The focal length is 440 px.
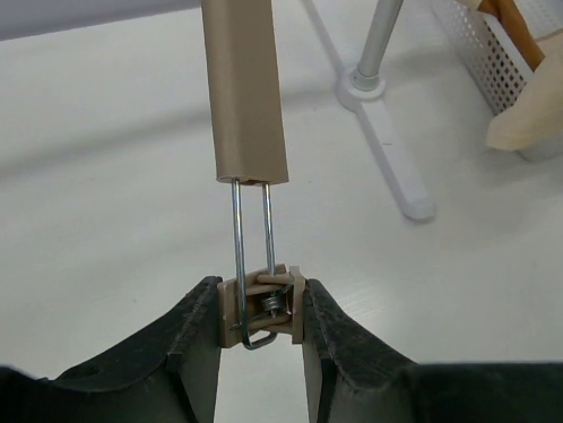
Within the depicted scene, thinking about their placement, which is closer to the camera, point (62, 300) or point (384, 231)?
point (62, 300)

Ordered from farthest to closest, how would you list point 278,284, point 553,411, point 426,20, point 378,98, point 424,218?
1. point 426,20
2. point 378,98
3. point 424,218
4. point 278,284
5. point 553,411

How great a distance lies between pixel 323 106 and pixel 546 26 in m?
0.373

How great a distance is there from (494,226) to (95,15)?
54.4cm

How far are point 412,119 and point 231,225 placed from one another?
0.874 feet

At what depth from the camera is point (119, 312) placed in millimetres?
417

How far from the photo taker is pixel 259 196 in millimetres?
487

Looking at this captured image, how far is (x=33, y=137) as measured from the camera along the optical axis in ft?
1.588

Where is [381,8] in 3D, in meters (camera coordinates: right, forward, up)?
(0.098, 0.443, 0.198)

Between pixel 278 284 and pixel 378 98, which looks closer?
pixel 278 284

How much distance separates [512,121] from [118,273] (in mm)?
405

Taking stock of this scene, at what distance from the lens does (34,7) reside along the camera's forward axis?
0.521 meters

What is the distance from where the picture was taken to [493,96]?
55.8 cm

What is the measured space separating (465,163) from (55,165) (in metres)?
0.469

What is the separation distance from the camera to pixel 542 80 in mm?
396

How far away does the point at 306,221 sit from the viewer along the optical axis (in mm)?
482

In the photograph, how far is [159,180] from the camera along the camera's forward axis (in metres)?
0.481

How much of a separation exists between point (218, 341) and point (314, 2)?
1.940ft

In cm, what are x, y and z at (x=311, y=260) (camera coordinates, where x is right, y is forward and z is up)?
(3.1, 46.3, -5.2)

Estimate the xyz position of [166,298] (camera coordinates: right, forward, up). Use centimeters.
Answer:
(-11.2, 42.8, -8.5)

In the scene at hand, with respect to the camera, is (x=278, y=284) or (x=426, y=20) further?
(x=426, y=20)

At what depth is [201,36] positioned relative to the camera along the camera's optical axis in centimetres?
57.2

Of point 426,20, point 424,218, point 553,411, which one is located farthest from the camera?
point 426,20
